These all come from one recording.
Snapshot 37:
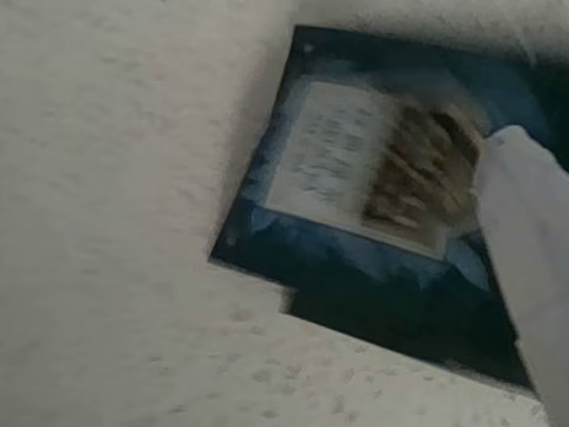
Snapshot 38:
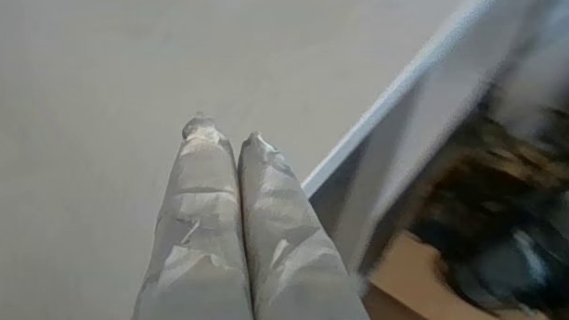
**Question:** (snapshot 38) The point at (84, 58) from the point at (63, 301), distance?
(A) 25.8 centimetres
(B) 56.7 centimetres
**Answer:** A

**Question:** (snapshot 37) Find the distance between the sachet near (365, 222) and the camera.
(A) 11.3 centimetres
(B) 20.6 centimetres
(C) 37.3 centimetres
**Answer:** B

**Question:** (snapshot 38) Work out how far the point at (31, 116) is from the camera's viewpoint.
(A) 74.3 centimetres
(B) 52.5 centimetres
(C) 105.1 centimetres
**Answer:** B

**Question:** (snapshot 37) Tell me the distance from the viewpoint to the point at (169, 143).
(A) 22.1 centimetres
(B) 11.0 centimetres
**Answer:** A

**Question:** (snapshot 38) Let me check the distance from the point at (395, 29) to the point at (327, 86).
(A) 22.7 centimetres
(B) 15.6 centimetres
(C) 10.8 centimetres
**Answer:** C

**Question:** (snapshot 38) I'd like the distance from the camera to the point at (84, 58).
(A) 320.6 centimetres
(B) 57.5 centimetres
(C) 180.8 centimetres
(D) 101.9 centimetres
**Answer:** B

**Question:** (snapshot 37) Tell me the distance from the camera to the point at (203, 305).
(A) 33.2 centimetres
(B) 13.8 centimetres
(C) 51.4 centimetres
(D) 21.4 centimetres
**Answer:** D

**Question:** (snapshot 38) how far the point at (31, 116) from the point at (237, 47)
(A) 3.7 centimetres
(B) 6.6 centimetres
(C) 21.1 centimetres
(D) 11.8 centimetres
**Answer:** C

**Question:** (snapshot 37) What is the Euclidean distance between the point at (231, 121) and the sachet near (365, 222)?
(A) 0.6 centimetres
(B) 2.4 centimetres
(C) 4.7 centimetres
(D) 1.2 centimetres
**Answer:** C

